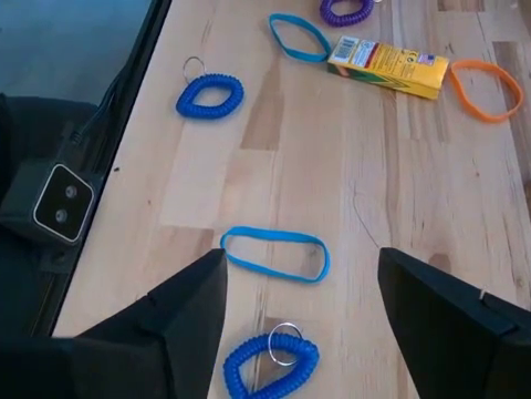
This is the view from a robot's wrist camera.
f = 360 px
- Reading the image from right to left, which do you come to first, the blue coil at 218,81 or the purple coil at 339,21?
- the purple coil
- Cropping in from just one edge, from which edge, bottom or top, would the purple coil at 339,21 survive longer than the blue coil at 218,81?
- bottom
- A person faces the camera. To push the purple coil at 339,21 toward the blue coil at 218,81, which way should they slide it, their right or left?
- right
